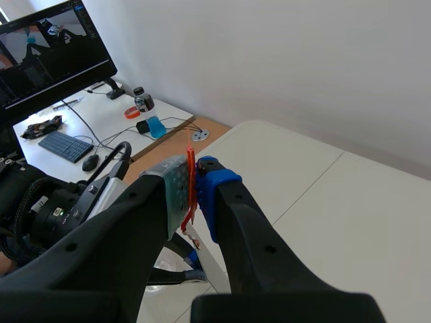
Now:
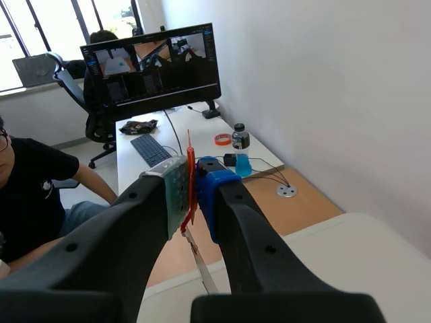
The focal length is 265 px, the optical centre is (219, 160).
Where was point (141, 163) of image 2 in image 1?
[57, 159]
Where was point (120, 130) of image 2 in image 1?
[23, 136]
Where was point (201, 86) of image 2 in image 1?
[93, 66]
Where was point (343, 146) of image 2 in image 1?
[229, 77]
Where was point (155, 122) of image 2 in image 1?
[59, 117]
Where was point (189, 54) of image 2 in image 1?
[67, 35]
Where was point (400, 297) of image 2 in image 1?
[281, 164]
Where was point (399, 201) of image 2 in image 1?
[280, 106]
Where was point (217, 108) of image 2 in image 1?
[120, 86]
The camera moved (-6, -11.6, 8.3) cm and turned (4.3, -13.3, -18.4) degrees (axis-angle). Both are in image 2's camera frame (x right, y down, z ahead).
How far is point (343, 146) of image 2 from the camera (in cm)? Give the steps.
Match in image 1: (229, 77)
Lens distortion: small
Corrected for the turn = (229, 77) rotated by (-4.3, 13.3, 18.4) degrees = (314, 112)
Parallax in y = 112 - 146 = -34 px
Pixels from centre = 112 - 160 = -48 px
Depth = (focal length × move down - pixels from centre × move ahead) / parallax = (265 × (-11.6) - (-48) × 8.3) / (-34) = (-3074 - (-398.4)) / (-34) = -2675.6 / (-34) = 78.7 cm
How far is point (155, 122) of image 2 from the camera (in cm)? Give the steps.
Match in image 1: (59, 117)
Lens distortion: small
Corrected for the turn = (59, 117) rotated by (-4.3, 13.3, 18.4) degrees = (150, 106)
Parallax in y = 106 - 122 = -16 px
Pixels from centre = 106 - 160 = -54 px
Depth = (focal length × move down - pixels from centre × move ahead) / parallax = (265 × (-11.6) - (-54) × 8.3) / (-16) = (-3074 - (-448.2)) / (-16) = -2625.8 / (-16) = 164.1 cm
